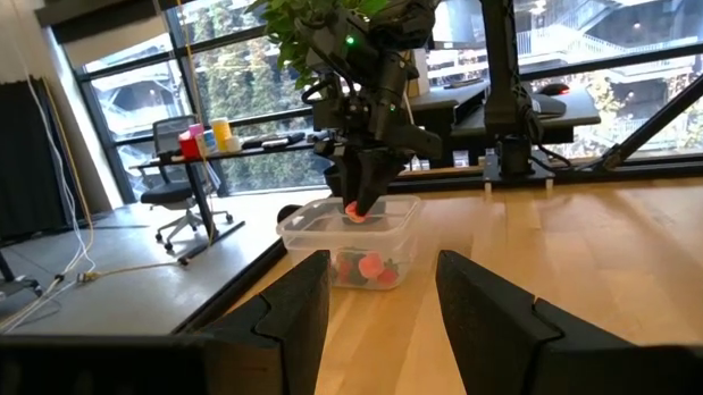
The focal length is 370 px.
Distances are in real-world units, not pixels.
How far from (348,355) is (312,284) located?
30.4 cm

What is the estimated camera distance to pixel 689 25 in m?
2.22

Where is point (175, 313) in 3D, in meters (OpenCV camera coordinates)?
(-0.987, 0.653, 2.046)

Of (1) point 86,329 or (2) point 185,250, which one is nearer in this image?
(1) point 86,329

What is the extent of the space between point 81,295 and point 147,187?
1.47 meters

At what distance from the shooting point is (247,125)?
137.26 inches

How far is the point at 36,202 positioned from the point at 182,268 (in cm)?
220.1

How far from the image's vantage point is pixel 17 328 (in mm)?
2200

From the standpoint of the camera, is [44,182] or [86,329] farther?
[44,182]

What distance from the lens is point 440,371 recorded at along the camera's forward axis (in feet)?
1.03

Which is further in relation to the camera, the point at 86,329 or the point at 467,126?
the point at 86,329

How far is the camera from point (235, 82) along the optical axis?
339.3 cm

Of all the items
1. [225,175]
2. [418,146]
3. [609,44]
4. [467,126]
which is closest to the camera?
[418,146]

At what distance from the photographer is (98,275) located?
2.80 metres

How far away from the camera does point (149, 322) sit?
2003 millimetres

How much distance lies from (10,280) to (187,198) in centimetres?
136.9

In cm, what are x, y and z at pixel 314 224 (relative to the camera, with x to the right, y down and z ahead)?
(-5.6, 4.0, 55.0)

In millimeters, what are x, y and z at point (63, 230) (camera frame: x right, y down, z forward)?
(-3024, 352, 3827)

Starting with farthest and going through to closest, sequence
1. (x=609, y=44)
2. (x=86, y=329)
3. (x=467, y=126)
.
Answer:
(x=609, y=44) → (x=86, y=329) → (x=467, y=126)

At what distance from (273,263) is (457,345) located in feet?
1.65

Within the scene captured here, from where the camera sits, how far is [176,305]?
83.77 inches

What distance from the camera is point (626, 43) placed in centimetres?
231.2

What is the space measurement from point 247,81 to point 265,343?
360.0cm
